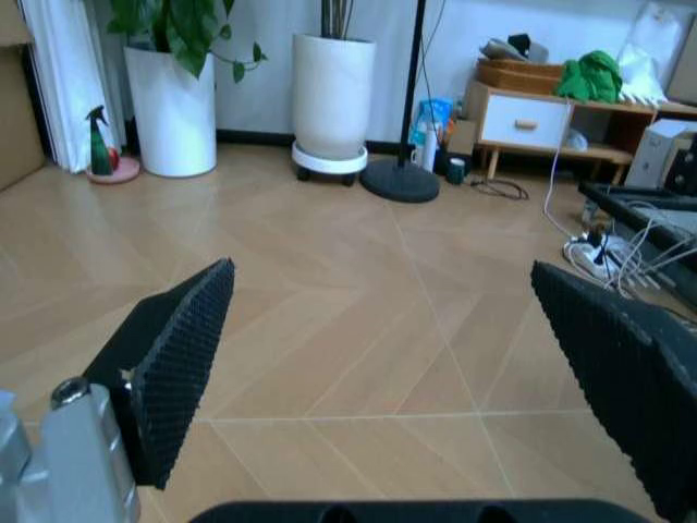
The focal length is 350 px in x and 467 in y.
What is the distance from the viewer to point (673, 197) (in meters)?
1.69

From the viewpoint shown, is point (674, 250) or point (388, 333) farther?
point (674, 250)

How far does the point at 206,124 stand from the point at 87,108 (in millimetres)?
504

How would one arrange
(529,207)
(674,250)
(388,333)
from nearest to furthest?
(388,333), (674,250), (529,207)

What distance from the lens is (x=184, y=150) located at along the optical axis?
5.415ft

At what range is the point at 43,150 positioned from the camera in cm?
164.2

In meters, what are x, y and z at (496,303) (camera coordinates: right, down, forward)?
(0.508, 0.101, 1.193)

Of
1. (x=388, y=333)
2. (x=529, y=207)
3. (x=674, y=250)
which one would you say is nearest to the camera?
(x=388, y=333)

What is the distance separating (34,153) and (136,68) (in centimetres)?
55.6

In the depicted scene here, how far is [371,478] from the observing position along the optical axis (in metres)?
0.70

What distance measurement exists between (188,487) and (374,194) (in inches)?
52.21

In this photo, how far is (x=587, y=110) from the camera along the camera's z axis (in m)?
2.27

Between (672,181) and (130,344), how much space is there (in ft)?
8.01

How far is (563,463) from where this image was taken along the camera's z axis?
77.7cm

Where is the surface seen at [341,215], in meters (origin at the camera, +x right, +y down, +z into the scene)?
(-0.021, -0.161, 1.562)

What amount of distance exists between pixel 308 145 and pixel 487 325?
105.3cm

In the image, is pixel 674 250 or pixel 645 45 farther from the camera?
pixel 645 45

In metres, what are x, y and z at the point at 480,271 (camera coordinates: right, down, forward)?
(0.510, 0.023, 1.335)

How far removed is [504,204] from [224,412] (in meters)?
1.62

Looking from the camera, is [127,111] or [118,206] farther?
[127,111]

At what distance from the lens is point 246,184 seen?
1706 millimetres

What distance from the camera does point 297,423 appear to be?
77.8 cm

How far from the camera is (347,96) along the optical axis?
63.74 inches
